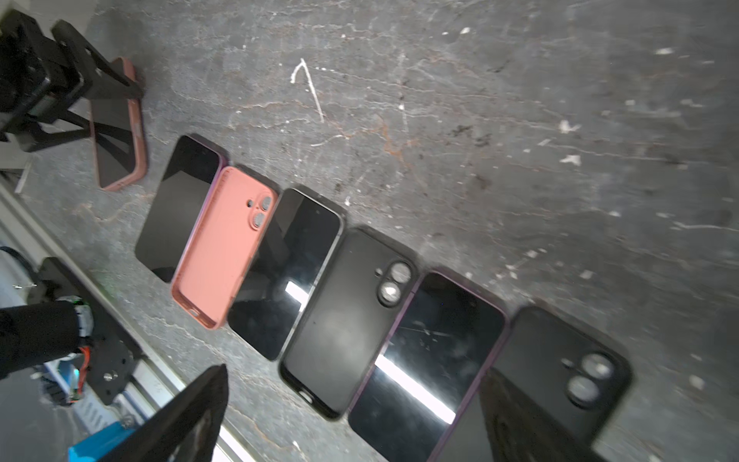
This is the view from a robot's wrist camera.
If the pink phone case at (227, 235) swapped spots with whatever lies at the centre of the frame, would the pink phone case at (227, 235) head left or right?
Right
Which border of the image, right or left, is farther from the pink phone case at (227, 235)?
Right
